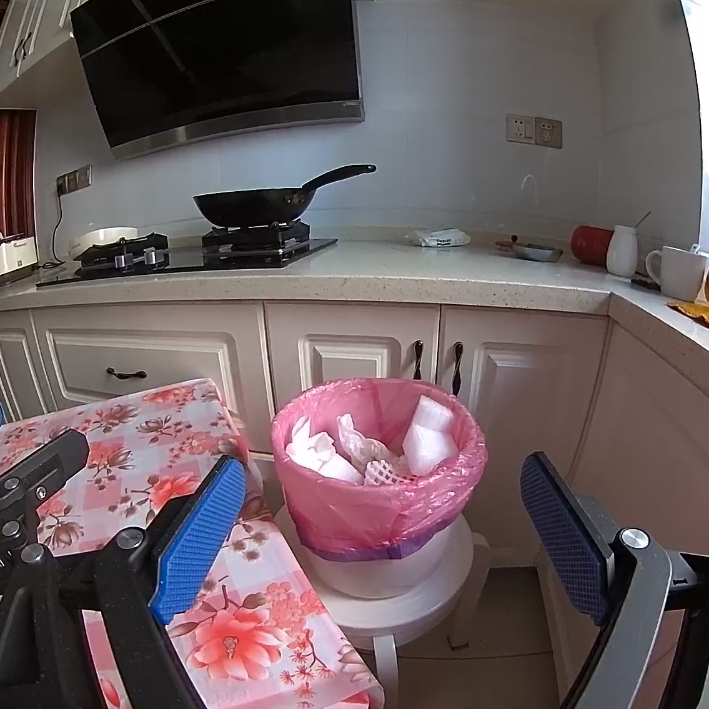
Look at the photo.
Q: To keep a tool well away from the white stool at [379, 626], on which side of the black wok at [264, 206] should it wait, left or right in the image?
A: left
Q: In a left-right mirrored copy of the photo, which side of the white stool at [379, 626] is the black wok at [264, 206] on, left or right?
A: right
